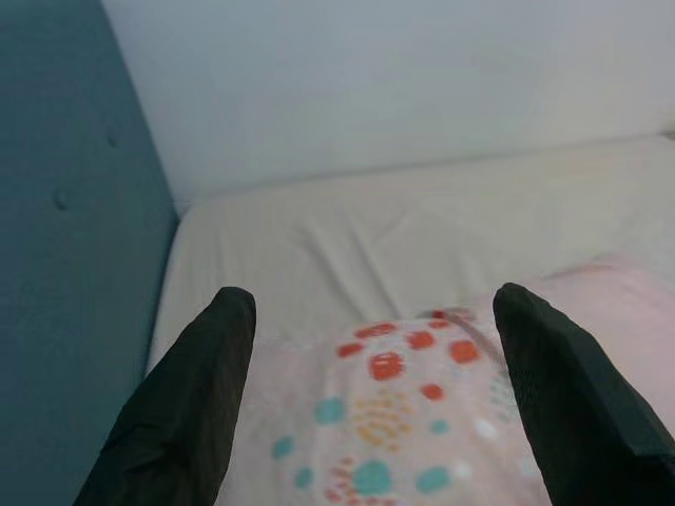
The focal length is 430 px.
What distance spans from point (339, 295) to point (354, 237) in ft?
0.48

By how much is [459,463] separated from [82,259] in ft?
1.53

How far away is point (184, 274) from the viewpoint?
31.96 inches

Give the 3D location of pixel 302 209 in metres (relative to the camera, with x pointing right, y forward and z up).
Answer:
(-0.085, 0.927, 0.093)

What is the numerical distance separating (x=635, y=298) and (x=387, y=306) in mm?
340

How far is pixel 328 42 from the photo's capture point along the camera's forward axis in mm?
855

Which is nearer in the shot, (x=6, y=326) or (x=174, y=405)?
(x=174, y=405)

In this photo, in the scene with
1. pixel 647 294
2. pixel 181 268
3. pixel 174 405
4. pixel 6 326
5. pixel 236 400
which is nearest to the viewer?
pixel 174 405

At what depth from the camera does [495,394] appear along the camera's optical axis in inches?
15.14

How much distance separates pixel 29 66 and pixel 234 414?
541 mm

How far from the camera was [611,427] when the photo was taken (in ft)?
0.21

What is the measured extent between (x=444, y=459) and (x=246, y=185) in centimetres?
78.9

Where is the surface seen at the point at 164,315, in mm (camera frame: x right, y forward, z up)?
(-307, 742, -109)

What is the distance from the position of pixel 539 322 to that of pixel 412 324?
0.40 m

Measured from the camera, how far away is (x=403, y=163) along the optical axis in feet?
3.43

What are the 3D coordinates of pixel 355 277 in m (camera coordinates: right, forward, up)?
(0.025, 0.767, -0.045)

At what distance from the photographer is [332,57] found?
0.87m

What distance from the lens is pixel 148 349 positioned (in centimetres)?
68.6

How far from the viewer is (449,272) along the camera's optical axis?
2.450ft

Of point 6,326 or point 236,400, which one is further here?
point 6,326

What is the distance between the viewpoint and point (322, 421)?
38.6cm

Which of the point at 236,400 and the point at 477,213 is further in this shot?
the point at 477,213

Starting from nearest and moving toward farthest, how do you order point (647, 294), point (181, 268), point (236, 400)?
point (236, 400) → point (647, 294) → point (181, 268)
